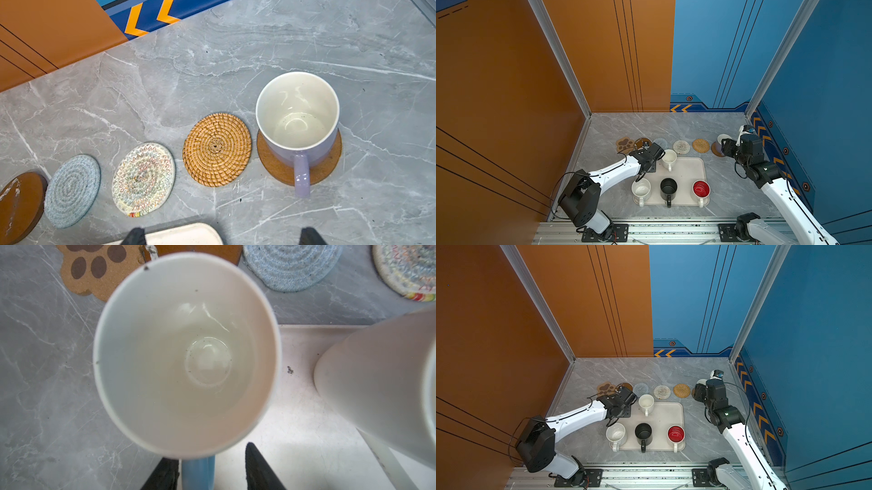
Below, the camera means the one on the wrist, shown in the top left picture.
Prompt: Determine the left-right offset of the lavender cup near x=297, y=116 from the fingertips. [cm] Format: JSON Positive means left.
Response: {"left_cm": -9.9}

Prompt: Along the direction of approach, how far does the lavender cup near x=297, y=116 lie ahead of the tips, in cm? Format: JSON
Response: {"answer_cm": 22.7}

